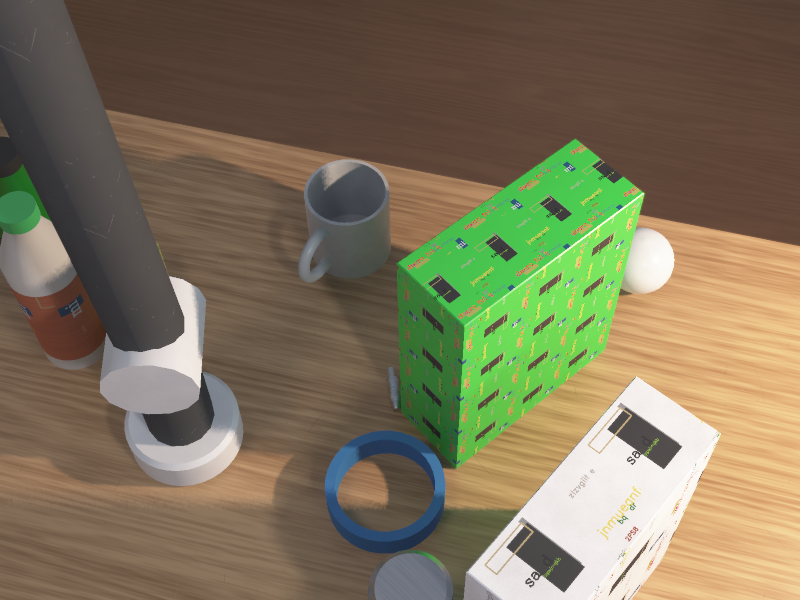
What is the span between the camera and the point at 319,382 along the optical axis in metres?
0.947

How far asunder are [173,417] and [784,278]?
0.537 metres

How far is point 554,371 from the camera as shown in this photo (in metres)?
0.906

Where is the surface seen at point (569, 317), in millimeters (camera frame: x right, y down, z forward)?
(126, 13, 848)

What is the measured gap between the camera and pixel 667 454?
677 millimetres

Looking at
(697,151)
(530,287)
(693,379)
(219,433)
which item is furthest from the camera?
(697,151)

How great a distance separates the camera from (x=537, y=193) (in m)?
0.788

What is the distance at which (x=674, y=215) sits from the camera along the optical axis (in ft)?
6.317

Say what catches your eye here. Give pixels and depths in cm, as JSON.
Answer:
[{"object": "plug", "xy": [393, 390], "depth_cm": 93.0}, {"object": "mug", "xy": [346, 203], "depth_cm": 102.6}]

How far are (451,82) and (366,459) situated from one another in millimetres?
1316

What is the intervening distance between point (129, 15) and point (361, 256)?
143.1 cm

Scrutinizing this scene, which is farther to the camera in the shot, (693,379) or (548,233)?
(693,379)

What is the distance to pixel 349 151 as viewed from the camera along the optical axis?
2017mm

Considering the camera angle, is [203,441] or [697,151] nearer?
[203,441]

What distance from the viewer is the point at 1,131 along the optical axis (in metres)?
1.109

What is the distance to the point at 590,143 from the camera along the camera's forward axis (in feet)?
6.621

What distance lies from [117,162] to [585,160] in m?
0.334

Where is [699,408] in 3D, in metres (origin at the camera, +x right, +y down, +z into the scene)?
(0.243, 0.088, 0.927)
